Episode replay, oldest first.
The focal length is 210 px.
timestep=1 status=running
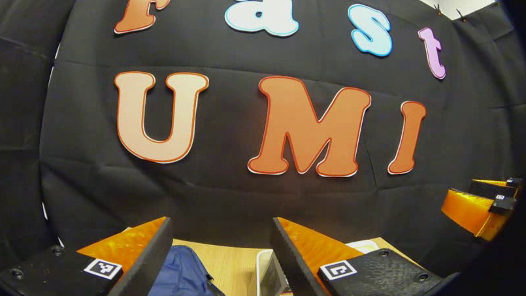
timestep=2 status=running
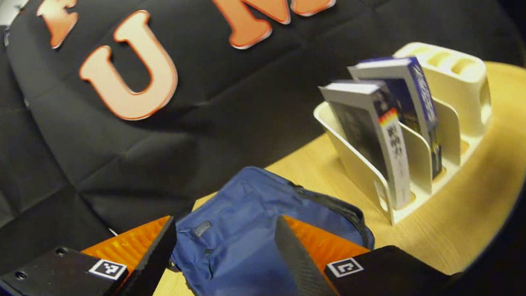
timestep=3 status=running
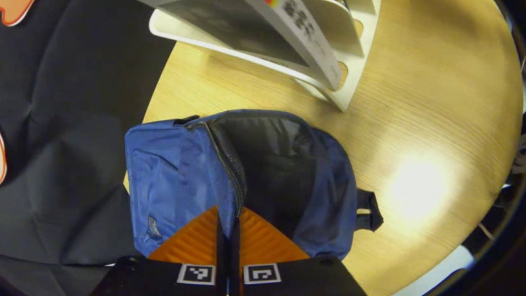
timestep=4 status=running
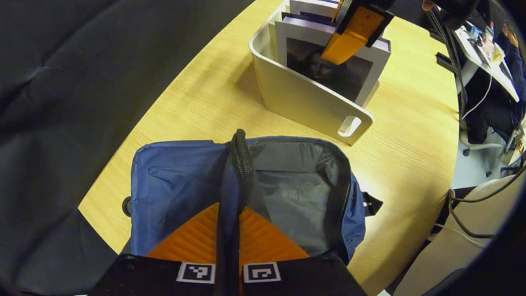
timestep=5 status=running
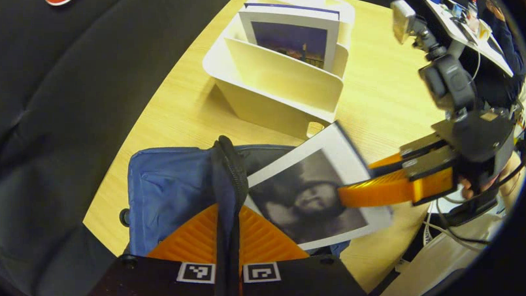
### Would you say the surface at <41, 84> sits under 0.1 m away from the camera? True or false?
false

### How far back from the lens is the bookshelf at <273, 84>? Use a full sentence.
The camera is separated from the bookshelf at <273, 84> by 0.394 m.

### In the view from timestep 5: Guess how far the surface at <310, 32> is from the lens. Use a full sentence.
The depth of the surface at <310, 32> is 0.255 m.

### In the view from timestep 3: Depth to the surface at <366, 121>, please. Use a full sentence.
The distance between the lens and the surface at <366, 121> is 0.242 m.

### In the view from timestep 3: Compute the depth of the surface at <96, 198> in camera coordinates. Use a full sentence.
Along the camera's viewing axis, the surface at <96, 198> is 0.501 m out.

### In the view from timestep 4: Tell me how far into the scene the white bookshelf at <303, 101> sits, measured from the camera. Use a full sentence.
The depth of the white bookshelf at <303, 101> is 0.344 m.

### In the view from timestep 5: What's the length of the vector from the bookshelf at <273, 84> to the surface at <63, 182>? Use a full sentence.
Between the bookshelf at <273, 84> and the surface at <63, 182>, the distance is 0.519 m.

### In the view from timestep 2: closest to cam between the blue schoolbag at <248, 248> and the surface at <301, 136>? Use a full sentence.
The blue schoolbag at <248, 248> and the surface at <301, 136> differ in depth, and the closer of them is the blue schoolbag at <248, 248>.

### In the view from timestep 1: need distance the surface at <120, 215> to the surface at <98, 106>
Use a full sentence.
Between the surface at <120, 215> and the surface at <98, 106>, the distance is 0.502 m.

